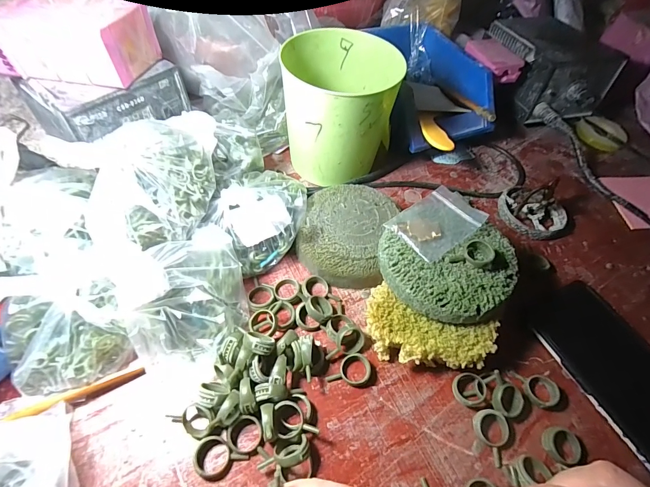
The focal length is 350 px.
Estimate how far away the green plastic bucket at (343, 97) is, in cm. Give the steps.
Endpoints: (343, 27), (343, 183)
True size ≈ 16.4 cm
Apparent size = 183 - 27 = 156 px
Distance = focal length × true size / apparent size = 350 × 16.4 / 156 = 36.8 cm
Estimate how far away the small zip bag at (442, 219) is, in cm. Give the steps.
Endpoints: (383, 225), (488, 215)
True size ≈ 8.6 cm
Apparent size = √((488 - 383)² + (225 - 215)²) = 105 px
Distance = focal length × true size / apparent size = 350 × 8.6 / 105 = 28.7 cm
